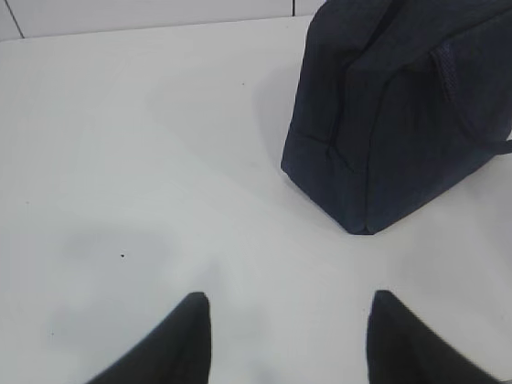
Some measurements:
Query: Which side of the fingers is the navy fabric at (413,86) on, and how far over?
(A) left 9.5 cm
(B) right 9.5 cm
Result: (B)
Query: How far does the camera sit from the navy fabric at (413,86)?
(A) 9.8 cm
(B) 33.8 cm
(C) 18.2 cm
Result: (B)
Query: For alignment with the navy fabric at (413,86), how much vertical motion in the tool frame does the gripper need?
(A) up 3.7 cm
(B) down 3.7 cm
Result: (A)
